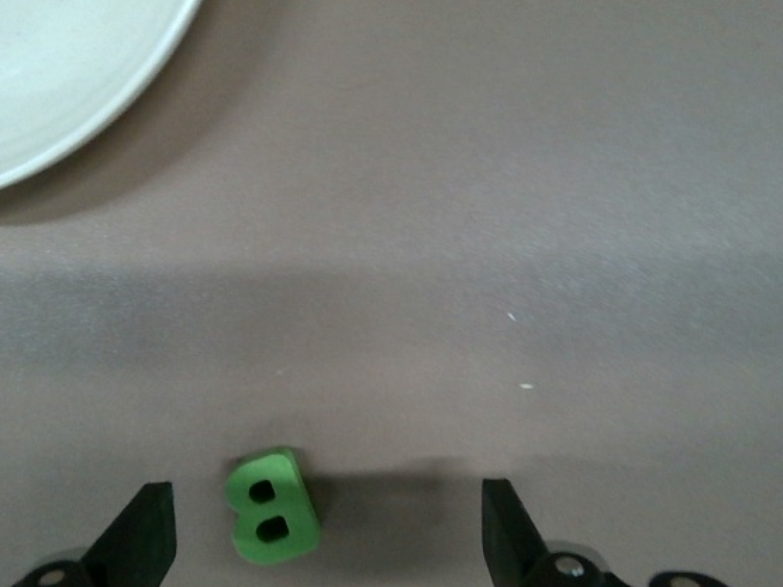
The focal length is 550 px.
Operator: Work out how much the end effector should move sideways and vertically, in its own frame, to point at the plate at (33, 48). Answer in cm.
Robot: Left: 9.1 cm, up: 13.4 cm.
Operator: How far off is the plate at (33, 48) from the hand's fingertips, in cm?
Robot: 16.3 cm.
